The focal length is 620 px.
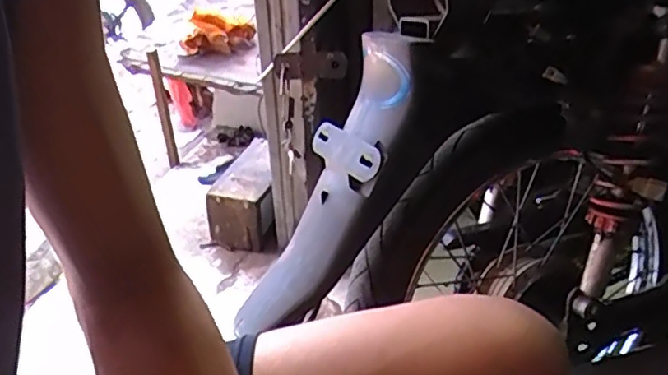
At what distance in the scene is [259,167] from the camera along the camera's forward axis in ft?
5.418

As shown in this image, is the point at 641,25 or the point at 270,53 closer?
the point at 641,25

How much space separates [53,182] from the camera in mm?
326

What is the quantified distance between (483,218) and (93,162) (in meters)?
0.676

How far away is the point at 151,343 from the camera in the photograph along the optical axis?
0.356 meters

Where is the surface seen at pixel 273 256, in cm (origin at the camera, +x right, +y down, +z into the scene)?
(-15.5, 17.8, 159.0)

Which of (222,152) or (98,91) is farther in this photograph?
(222,152)

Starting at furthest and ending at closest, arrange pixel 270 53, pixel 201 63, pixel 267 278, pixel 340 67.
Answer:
pixel 201 63 → pixel 270 53 → pixel 340 67 → pixel 267 278

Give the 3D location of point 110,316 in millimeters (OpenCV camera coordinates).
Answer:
(-127, 73, 353)

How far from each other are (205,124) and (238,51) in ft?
1.514

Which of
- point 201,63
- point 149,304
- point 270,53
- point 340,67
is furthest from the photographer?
point 201,63

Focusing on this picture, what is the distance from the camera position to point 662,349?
33.59 inches

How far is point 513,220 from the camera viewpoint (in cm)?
82.6

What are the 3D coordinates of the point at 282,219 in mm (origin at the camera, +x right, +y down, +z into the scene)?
(-128, 81, 1542)

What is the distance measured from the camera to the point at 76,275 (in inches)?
14.10

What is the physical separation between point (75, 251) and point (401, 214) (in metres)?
0.442

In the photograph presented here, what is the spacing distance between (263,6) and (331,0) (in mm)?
166

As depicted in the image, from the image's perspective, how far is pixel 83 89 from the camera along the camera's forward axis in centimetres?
30.8

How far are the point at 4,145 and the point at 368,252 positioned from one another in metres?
0.523

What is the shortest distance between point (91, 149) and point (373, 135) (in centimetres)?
39.4

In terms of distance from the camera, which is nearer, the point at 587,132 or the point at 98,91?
the point at 98,91

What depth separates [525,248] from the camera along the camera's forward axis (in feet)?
2.814

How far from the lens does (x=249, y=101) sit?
220.7 cm
